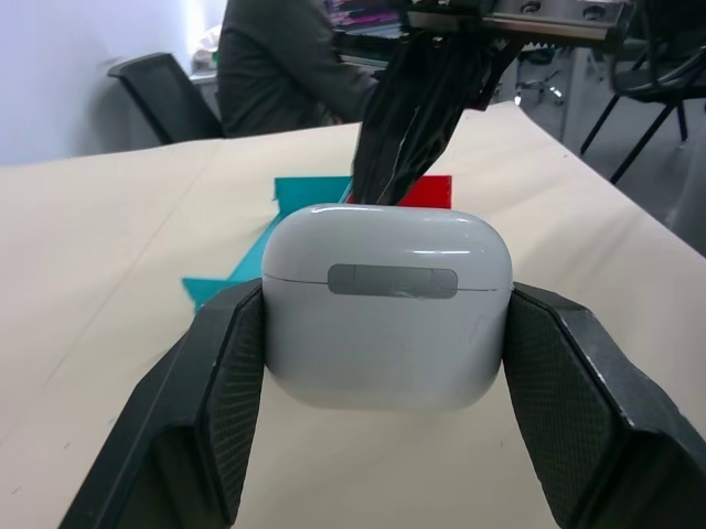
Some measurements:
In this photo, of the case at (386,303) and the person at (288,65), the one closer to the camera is the case.
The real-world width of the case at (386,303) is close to 4.9 cm.
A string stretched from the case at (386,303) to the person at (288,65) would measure 93.1 cm.
